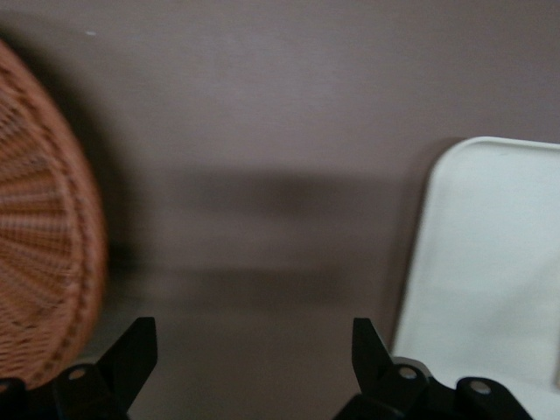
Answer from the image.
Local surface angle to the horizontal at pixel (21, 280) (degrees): 1 deg
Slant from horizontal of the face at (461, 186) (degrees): 2 deg
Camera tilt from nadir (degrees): 13 deg
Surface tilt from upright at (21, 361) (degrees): 38 deg
